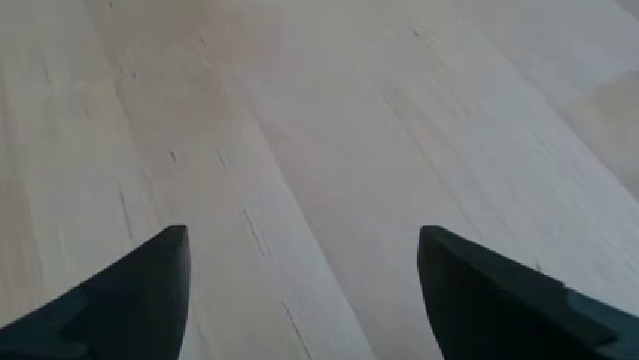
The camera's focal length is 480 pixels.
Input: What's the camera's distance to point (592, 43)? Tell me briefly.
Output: Its depth is about 0.185 m.
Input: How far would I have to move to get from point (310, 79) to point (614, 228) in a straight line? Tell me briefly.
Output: It comes to 0.111 m.
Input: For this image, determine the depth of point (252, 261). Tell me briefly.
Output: Somewhere near 0.159 m.
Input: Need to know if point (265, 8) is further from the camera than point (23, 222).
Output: Yes
